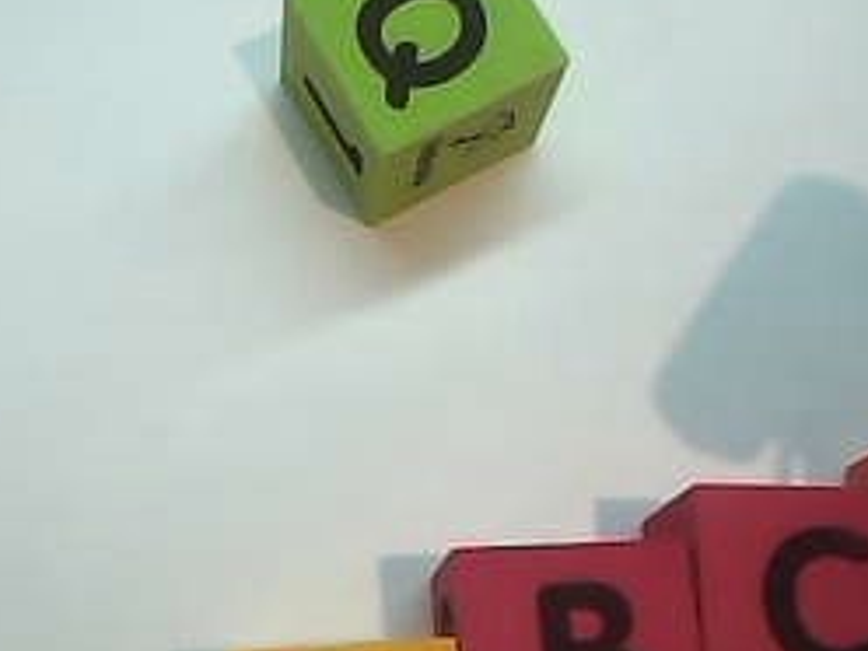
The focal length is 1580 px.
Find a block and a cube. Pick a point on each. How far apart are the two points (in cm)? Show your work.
Block: at (421, 61), depth ≈ 37.9 cm
Cube: at (810, 603), depth ≈ 34.1 cm
Gap across the image ≈ 14.6 cm
Depth gap = 37.9 - 34.1 = 3.8 cm
Distance = √(gap across the image² + depth gap²) = √(14.6² + 3.8²) = 15.1 cm
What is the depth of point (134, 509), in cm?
39.8
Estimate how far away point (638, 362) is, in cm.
40.8
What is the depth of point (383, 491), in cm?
39.9
